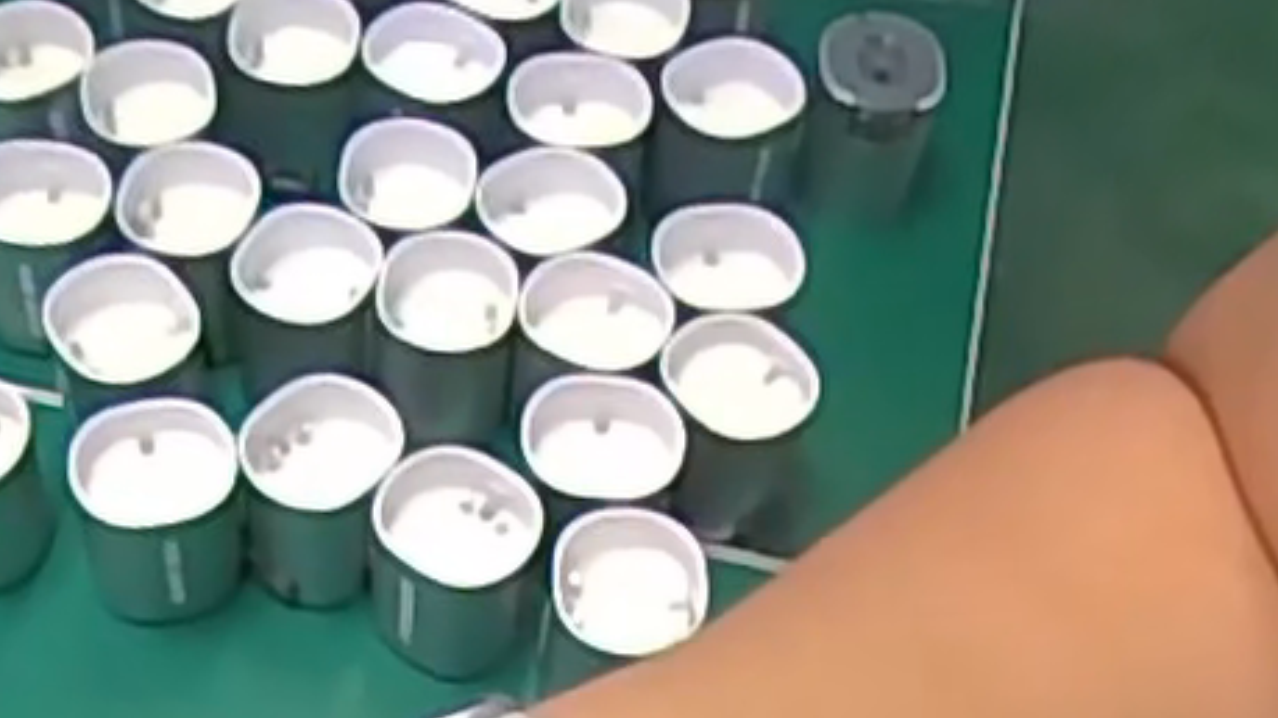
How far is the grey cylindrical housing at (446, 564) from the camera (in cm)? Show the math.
Endpoints: (456, 445), (456, 681)
Physical size ≈ 4.5 cm
Size in the image = 681 − 445 = 236 px
Focal length ≈ 1950 px
Depth = focal length × physical size ÷ size in the image = 1950 × 4.5 ÷ 236 = 37.2 cm
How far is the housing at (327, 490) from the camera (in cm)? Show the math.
Endpoints: (320, 372), (320, 609)
Physical size ≈ 4.6 cm
Size in the image = 609 − 372 = 237 px
Depth = focal length × physical size ÷ size in the image = 1950 × 4.6 ÷ 237 = 37.8 cm
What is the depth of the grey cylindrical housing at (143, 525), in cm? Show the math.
Endpoints: (155, 397), (153, 625)
Physical size ≈ 4.4 cm
Size in the image = √((155 − 153)² + (625 − 397)²) = 228 px
Depth = focal length × physical size ÷ size in the image = 1950 × 4.4 ÷ 228 = 37.6 cm
